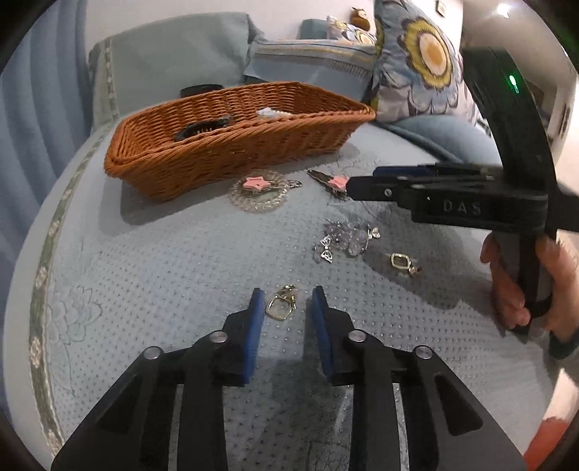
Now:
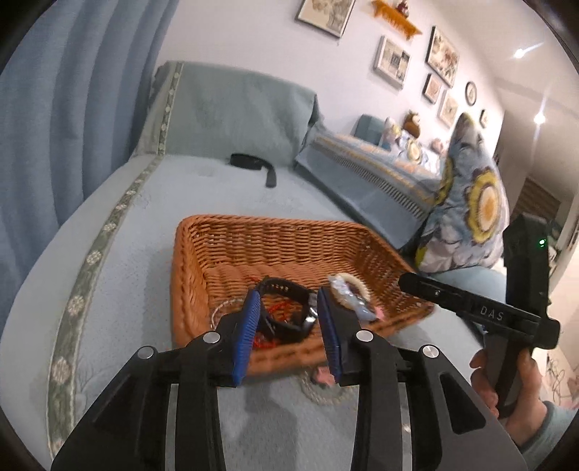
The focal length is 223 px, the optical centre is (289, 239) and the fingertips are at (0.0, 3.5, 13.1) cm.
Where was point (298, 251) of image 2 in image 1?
[232, 114]
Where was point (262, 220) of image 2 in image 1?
[189, 97]
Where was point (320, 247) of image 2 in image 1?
[253, 106]
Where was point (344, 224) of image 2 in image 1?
[271, 83]
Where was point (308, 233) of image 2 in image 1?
[236, 96]
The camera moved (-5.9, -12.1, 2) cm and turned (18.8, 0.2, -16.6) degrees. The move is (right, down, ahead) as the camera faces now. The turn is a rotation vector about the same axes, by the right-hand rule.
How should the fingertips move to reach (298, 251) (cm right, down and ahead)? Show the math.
Match in image 1: (232, 114)
Lens distortion: too large to triangulate
Estimated depth ≈ 31.6 cm
Right of the camera = (x - centre x) · depth / focal length = (298 - 289) · 31.6 / 223 = 1.3 cm
Down from the camera = (y - centre y) · depth / focal length = (251 - 239) · 31.6 / 223 = 1.7 cm
Offset = (right, down, depth) - fingertips = (1.3, 1.7, 31.6) - (0.0, 3.5, 13.1) = (1.3, -1.8, 18.5) cm
Between the fingers? no
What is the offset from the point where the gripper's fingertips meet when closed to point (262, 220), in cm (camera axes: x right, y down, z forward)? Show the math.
Match in image 1: (189, 97)
Lens distortion: too large to triangulate
Estimated depth ≈ 28.6 cm
Right of the camera = (x - centre x) · depth / focal length = (262 - 289) · 28.6 / 223 = -3.5 cm
Down from the camera = (y - centre y) · depth / focal length = (220 - 239) · 28.6 / 223 = -2.4 cm
Offset = (right, down, depth) - fingertips = (-3.5, -2.4, 28.6) - (0.0, 3.5, 13.1) = (-3.5, -5.9, 15.5) cm
Between the fingers? no
